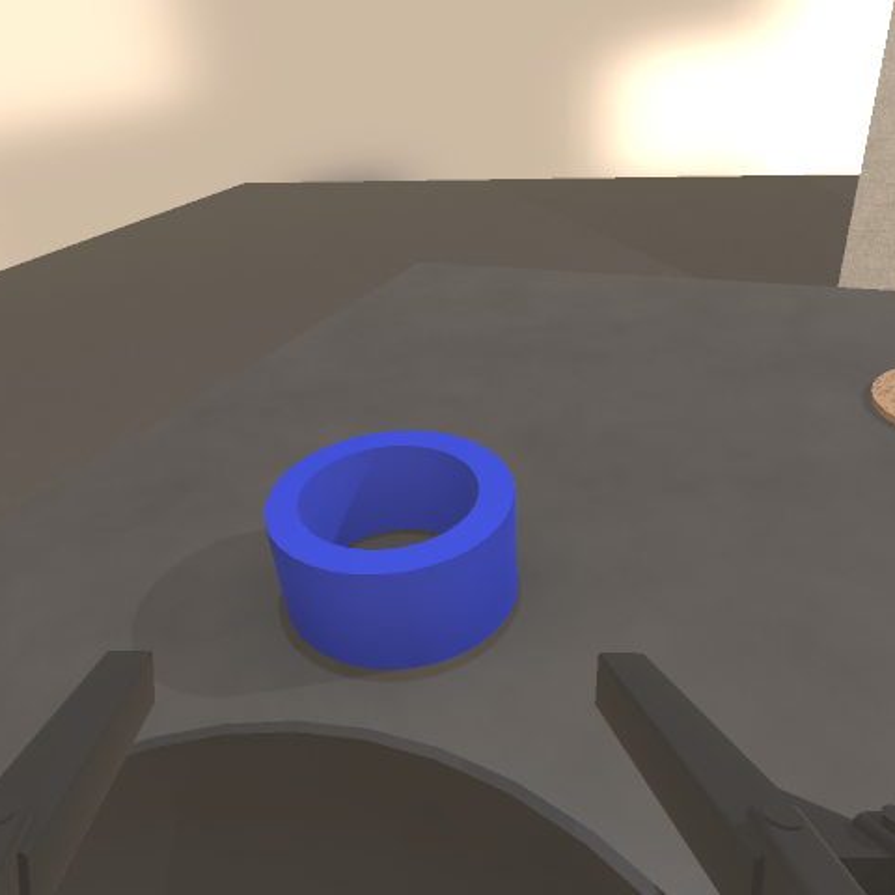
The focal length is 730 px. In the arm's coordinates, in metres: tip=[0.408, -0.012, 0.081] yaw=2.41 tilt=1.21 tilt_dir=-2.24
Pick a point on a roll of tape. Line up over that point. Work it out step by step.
Roll of tape: at (396, 586)
Where the gripper would land if lowered vertically: (387, 751)
Error right in the image ≈ 0.002 m
Error up in the image ≈ 0.099 m
Image right, in the arm's axes = (cos(yaw), sin(yaw)) = (cos(2.41), sin(2.41)) = (-0.744, 0.668)
Image up, in the arm's axes = (-sin(yaw), cos(yaw)) = (-0.668, -0.744)
Move = error right · image right + error up · image up = 0.002 · (-0.744, 0.668) + 0.099 · (-0.668, -0.744) = (-0.068, -0.072) m
Target = tip + move = (0.408, -0.012) + (-0.068, -0.072) = (0.340, -0.084) m
Length of the move = √((-0.068)² + (-0.072)²) = 0.099 m
Lined up already (within 0.02 m)? 0.099 ≥ 0.02, so no
